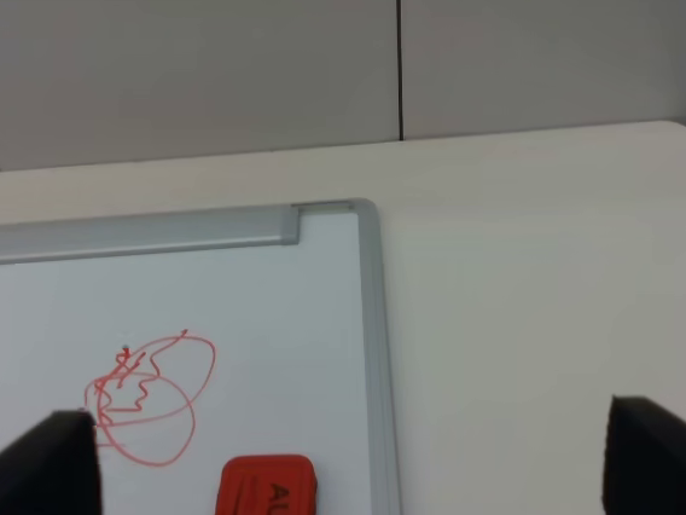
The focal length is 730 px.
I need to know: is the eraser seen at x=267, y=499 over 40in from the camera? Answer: No
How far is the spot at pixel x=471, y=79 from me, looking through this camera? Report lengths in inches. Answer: It's about 26.1in away.
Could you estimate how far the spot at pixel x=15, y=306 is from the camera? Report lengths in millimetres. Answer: I'd estimate 586mm.
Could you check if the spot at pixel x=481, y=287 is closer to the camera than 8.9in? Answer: No
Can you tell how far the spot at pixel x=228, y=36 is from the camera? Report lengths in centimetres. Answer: It's roughly 62.6cm from the lens.
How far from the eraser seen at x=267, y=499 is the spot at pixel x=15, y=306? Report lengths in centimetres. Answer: It comes to 28.4cm.
